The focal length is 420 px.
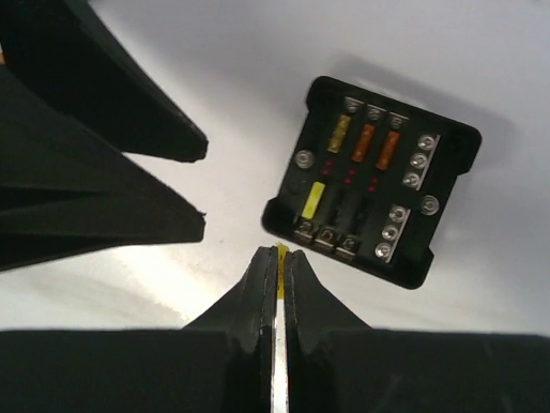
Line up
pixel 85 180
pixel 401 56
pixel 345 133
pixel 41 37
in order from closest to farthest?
pixel 85 180 → pixel 41 37 → pixel 345 133 → pixel 401 56

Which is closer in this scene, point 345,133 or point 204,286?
point 345,133

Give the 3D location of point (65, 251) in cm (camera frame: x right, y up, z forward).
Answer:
(-7.1, -1.5, 14.3)

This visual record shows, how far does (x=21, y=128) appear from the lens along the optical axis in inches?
4.21

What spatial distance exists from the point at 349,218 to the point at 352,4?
120 mm

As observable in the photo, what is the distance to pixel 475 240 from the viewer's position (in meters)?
0.224

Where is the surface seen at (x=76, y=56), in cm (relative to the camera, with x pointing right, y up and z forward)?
(-7.2, 5.4, 15.3)

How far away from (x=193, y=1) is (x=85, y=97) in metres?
0.120

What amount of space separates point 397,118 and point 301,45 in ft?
0.248

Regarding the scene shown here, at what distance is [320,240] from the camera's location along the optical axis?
0.707 ft

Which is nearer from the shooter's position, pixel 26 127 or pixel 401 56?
pixel 26 127

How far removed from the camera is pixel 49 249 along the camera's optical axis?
0.142 m

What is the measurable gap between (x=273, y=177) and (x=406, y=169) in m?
0.077

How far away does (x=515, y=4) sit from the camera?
0.213m

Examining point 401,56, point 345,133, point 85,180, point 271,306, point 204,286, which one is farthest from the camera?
point 204,286

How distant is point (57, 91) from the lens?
0.162 meters

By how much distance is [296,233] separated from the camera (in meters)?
0.217

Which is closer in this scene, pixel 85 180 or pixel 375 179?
pixel 85 180

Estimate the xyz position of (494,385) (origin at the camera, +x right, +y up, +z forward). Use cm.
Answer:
(1.6, -1.3, 3.0)

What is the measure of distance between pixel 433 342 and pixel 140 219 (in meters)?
0.124

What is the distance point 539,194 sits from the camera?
216 mm

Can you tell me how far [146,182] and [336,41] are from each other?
150 mm

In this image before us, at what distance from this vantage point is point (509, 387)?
3.0 centimetres
